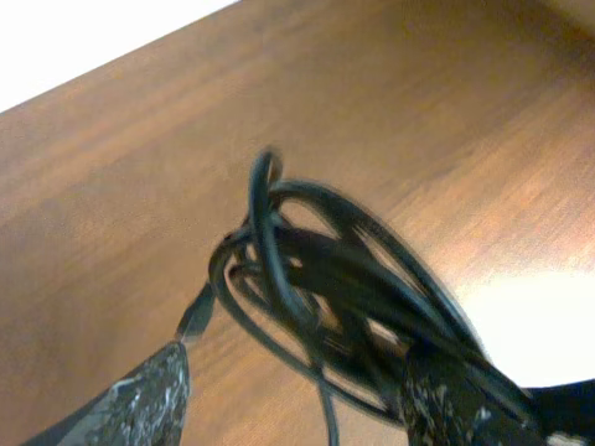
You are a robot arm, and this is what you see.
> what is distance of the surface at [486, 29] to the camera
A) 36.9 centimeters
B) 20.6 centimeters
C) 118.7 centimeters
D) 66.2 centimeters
D
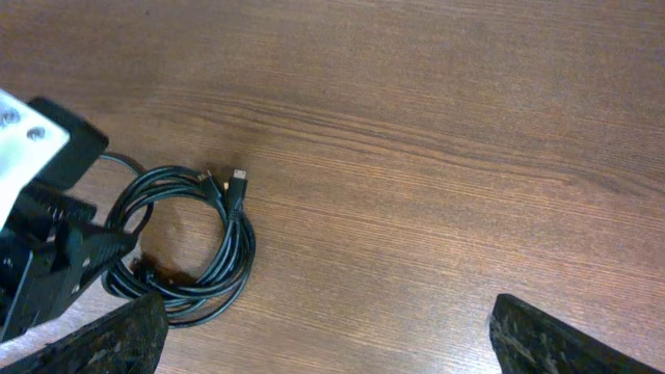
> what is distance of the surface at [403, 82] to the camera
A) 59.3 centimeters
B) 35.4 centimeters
B
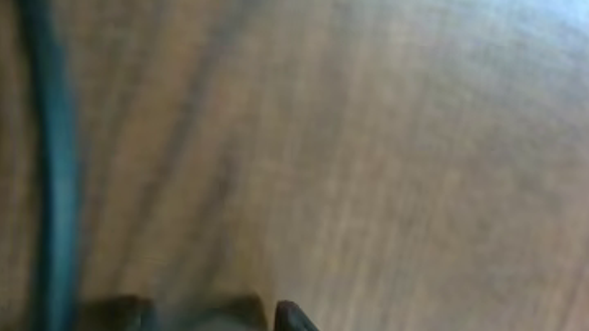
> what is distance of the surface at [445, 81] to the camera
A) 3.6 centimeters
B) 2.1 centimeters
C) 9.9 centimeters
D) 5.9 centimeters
C
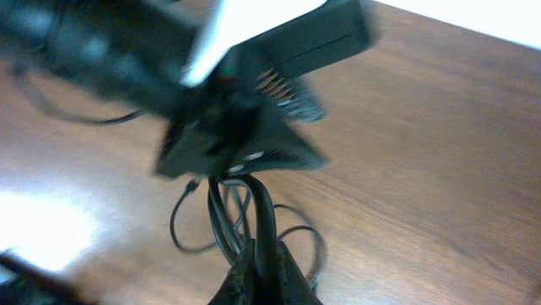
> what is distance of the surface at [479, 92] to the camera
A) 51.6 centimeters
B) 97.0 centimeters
A
